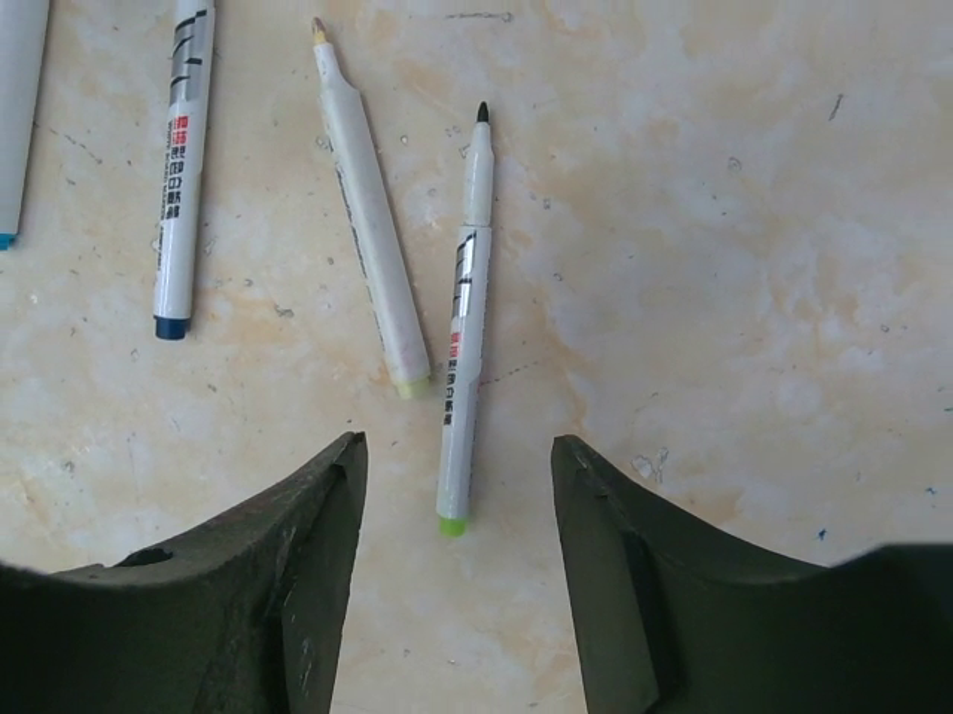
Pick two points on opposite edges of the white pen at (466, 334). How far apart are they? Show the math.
Physical span ≈ 13.4 cm
Edges: (451, 536), (485, 104)
Span in pixels = √((485 − 451)² + (536 − 104)²) = 433 px
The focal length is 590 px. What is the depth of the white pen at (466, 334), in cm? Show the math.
Depth = focal length × physical span / span in pixels = 590 × 13.4 / 433 = 18.3 cm
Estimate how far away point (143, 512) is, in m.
0.210
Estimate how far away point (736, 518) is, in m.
0.192
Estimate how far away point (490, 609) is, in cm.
20.7
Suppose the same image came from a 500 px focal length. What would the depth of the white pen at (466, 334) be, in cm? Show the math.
Depth = focal length × physical span / span in pixels = 500 × 13.4 / 433 = 15.5 cm
